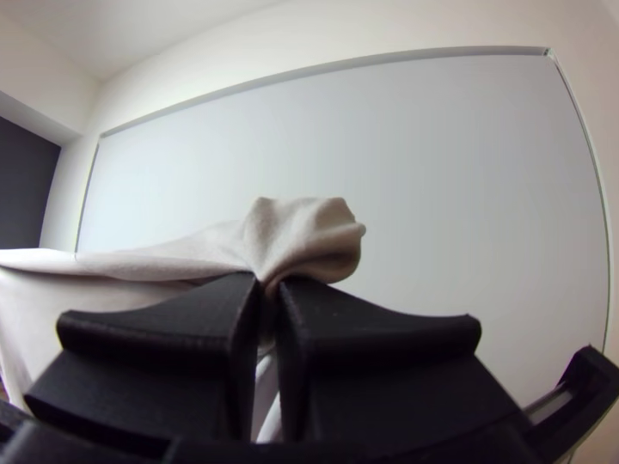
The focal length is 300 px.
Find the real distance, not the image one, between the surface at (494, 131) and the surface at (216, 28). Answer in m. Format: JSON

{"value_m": 1.169}

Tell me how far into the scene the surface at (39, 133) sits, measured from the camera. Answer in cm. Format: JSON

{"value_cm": 119.2}

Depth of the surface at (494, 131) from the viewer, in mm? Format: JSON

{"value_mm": 574}

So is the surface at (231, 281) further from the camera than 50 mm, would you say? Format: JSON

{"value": true}

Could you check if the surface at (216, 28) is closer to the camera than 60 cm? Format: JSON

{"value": false}

